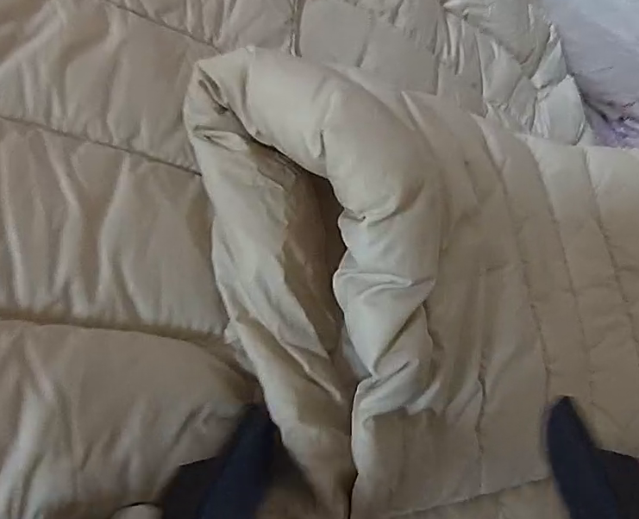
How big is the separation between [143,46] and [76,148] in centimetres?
3.8

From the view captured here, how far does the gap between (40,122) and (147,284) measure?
46mm

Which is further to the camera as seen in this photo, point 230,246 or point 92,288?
point 230,246

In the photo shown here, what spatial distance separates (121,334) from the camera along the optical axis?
4.23 inches

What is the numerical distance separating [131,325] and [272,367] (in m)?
0.03

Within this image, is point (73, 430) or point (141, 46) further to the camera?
point (141, 46)

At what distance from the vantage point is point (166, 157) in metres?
0.13

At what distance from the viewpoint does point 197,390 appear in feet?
0.38

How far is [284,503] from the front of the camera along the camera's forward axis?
0.381ft

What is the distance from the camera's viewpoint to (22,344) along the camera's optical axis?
0.09 meters

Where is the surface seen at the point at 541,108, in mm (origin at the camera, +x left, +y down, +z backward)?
(-138, -98, -308)

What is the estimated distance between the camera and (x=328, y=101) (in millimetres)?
113

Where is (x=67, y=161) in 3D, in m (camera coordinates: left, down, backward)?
(0.058, -0.022, -0.111)

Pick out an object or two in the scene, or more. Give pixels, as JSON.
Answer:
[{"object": "folded-over sleeve", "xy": [414, 233]}]

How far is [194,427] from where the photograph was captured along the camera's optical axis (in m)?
0.11

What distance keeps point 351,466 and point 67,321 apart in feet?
0.24

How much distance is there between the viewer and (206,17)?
0.491ft
